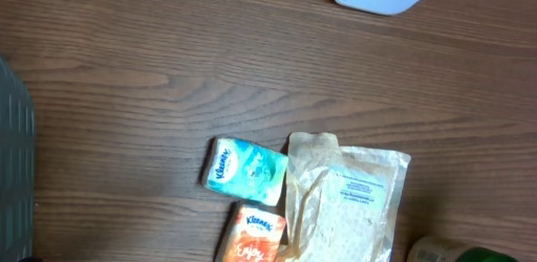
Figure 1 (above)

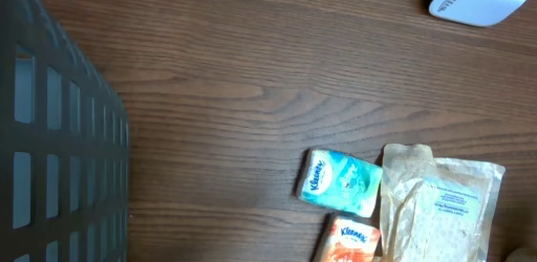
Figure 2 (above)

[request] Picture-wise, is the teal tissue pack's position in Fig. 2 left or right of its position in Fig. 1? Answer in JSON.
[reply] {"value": "right"}
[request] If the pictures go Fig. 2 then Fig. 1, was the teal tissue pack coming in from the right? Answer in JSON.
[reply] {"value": "yes"}
